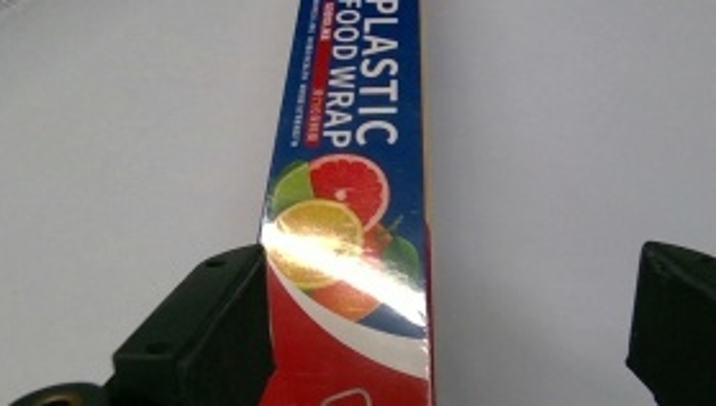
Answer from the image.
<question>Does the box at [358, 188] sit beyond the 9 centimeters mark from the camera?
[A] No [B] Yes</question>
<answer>B</answer>
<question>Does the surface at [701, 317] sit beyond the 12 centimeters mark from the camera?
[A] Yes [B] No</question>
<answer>B</answer>
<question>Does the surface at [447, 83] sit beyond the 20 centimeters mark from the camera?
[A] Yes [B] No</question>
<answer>A</answer>
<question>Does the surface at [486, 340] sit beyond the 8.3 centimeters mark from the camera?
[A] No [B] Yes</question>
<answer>B</answer>
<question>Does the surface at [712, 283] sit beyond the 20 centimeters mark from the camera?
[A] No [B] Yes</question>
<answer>A</answer>
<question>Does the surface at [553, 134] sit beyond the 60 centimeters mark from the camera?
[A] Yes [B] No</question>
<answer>B</answer>
